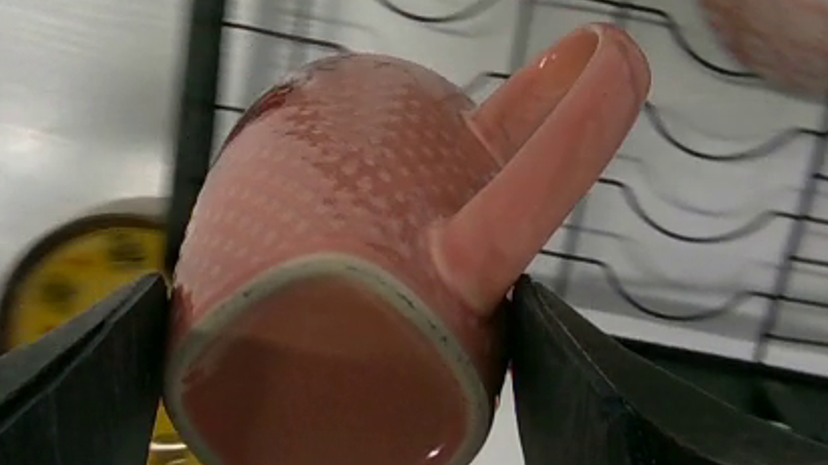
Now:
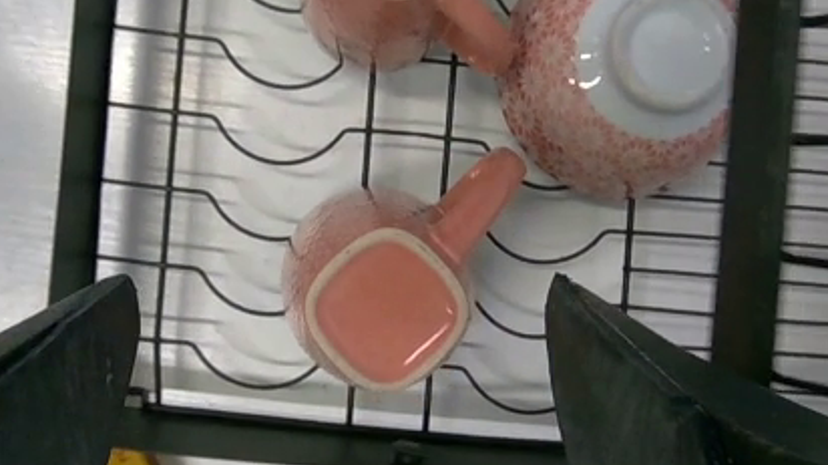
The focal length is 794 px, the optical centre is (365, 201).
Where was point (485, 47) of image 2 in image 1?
out of view
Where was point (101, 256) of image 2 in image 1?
[221, 107]
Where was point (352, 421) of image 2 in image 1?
hidden
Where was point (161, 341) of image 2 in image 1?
hidden
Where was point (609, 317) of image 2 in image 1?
on the gripper
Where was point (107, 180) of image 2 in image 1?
[228, 23]
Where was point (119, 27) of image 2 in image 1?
out of view
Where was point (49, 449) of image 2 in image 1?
on the gripper
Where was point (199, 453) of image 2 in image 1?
hidden
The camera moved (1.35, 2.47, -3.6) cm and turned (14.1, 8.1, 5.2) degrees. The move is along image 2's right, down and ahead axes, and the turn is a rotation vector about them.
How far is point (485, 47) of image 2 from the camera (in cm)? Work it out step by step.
Same point in image 1: out of view, so can't triangulate
Depth ≈ 31.4 cm
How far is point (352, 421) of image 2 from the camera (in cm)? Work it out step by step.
Same point in image 1: hidden, so can't triangulate
Depth ≈ 36.8 cm
